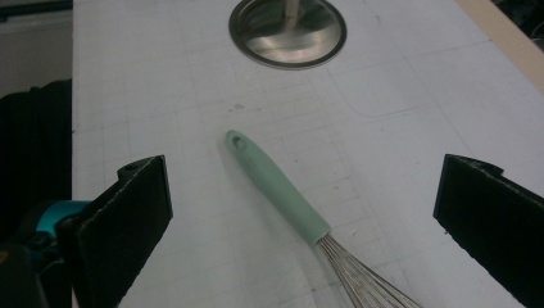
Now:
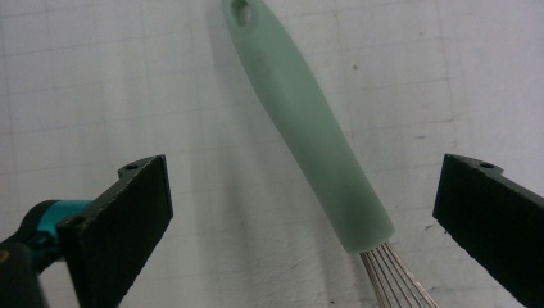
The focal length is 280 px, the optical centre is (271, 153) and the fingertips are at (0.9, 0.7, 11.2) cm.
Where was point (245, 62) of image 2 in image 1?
[242, 164]
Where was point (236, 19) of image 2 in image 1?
[235, 146]
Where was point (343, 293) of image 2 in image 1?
[318, 282]
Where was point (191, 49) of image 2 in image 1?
[211, 164]
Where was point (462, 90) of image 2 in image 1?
[349, 163]
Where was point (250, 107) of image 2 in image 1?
[246, 187]
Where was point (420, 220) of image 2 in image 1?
[348, 230]
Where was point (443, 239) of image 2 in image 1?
[363, 238]
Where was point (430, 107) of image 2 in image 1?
[336, 173]
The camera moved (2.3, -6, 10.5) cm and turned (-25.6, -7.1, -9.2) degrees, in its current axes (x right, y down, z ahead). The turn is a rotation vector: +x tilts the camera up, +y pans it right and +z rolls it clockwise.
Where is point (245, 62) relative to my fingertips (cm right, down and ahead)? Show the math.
Same point in image 1: (242, 164)
Lens distortion: small
Without the rotation = (242, 164) rotated by (25.6, 7.1, 9.2) degrees = (286, 30)
Parallax in x = 286 − 245 = 41 px
Pixels from centre = 286 − 271 = 15 px
Depth = (focal length × move right − pixels from centre × move ahead) / parallax = (280 × 2.3 − 15 × 10.5) / 41 = (644 − 157.5) / 41 = 486.5 / 41 = 11.9 cm
Right of the camera = (x − centre x) × depth / focal length = (245 − 271) × 11.9 / 280 = -1.1 cm
Down from the camera = (y − centre y) × depth / focal length = (62 − 153) × 11.9 / 280 = -3.9 cm
From the fingertips = (right, down, depth) − fingertips = (-1.1, -3.9, 11.9) − (0.9, 0.7, 11.2) = (-2.0, -4.6, 0.7) cm
Would the fingertips close on that exact spot? no
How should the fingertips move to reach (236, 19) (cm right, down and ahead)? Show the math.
Same point in image 1: (235, 146)
Lens distortion: small
Without the rotation = (235, 146) rotated by (25.6, 7.1, 9.2) degrees = (281, 7)
Parallax in x = 281 − 236 = 45 px
Pixels from centre = 281 − 271 = 10 px
Depth = (focal length × move right − pixels from centre × move ahead) / parallax = (280 × 2.3 − 10 × 10.5) / 45 = (644 − 105) / 45 = 539 / 45 = 12.0 cm
Right of the camera = (x − centre x) × depth / focal length = (236 − 271) × 12.0 / 280 = -1.5 cm
Down from the camera = (y − centre y) × depth / focal length = (19 − 153) × 12.0 / 280 = -5.7 cm
From the fingertips = (right, down, depth) − fingertips = (-1.5, -5.7, 12.0) − (0.9, 0.7, 11.2) = (-2.4, -6.4, 0.8) cm
Would the fingertips close on that exact spot? no
